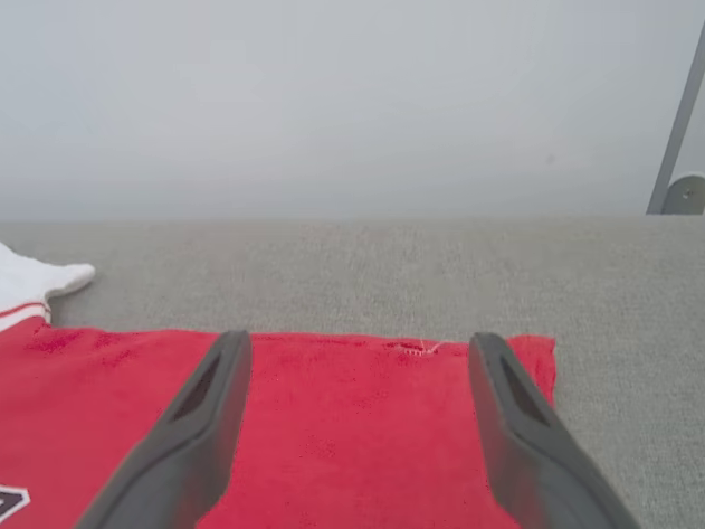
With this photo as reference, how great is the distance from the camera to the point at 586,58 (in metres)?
0.462

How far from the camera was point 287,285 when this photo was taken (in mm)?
344

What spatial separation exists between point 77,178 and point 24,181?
66 millimetres

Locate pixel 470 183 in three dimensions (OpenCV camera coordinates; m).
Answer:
(0.119, -0.081, 0.555)

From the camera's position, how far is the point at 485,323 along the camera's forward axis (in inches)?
11.97

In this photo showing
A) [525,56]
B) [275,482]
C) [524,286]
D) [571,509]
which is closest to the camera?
[571,509]

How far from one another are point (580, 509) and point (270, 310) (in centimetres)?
26.6

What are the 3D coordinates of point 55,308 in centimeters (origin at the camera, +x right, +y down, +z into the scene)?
(-18.6, 2.8, 34.4)

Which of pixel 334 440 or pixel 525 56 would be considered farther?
pixel 525 56

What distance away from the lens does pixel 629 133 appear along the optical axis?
19.72 inches

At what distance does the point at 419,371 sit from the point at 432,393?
1.4 centimetres

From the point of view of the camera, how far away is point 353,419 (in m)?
0.260

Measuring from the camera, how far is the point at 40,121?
557 millimetres

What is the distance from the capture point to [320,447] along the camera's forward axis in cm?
25.1

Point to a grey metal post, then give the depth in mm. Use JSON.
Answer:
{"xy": [699, 72], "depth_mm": 457}

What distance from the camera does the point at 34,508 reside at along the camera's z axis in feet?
0.784

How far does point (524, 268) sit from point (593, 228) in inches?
2.83

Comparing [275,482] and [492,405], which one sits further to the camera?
[275,482]
